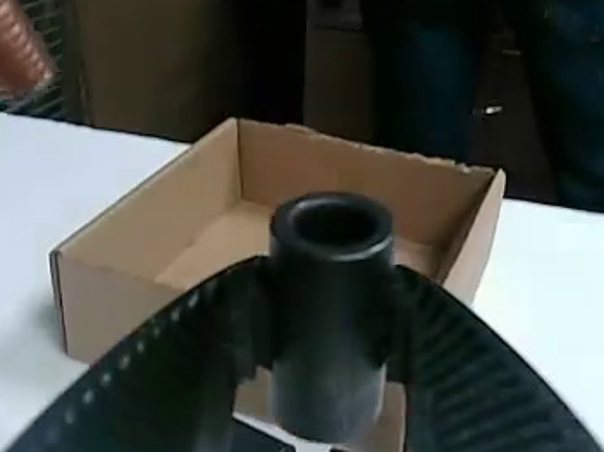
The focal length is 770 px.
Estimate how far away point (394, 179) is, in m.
0.431
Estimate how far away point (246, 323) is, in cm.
12.0
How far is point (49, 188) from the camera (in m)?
0.438
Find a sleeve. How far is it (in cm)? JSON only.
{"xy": [332, 313], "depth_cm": 12.0}
